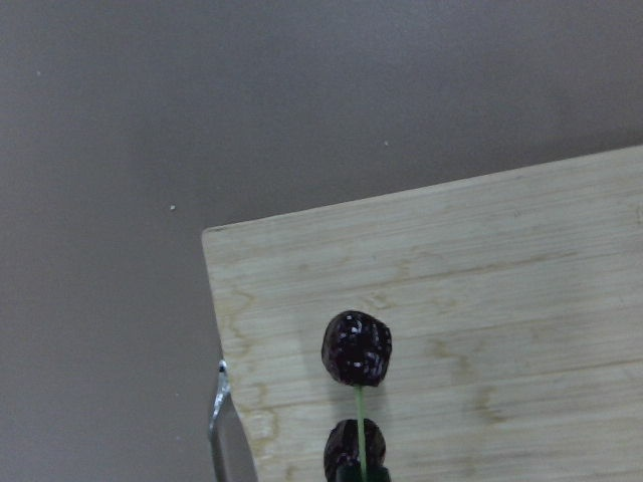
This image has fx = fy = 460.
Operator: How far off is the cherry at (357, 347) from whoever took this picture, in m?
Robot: around 0.156 m
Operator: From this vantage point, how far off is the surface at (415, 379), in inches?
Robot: around 7.9 in
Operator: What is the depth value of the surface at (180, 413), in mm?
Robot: around 236 mm
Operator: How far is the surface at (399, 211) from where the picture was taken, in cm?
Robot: around 20.0 cm
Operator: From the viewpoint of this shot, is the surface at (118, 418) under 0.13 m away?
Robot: no
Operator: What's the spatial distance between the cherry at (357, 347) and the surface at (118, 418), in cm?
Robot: around 15.7 cm
